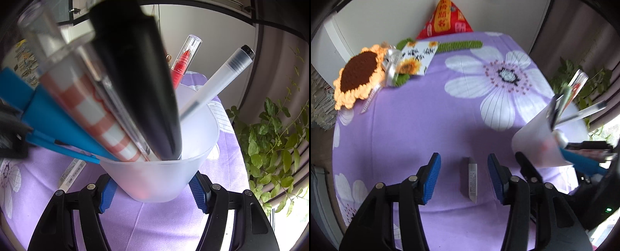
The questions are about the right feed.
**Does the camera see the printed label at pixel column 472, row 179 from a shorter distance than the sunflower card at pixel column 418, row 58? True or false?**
True

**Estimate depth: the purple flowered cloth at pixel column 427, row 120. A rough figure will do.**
182 millimetres

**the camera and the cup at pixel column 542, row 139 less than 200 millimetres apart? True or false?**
True

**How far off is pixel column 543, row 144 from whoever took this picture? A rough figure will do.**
98 millimetres

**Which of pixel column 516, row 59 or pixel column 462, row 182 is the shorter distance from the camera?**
Pixel column 462, row 182

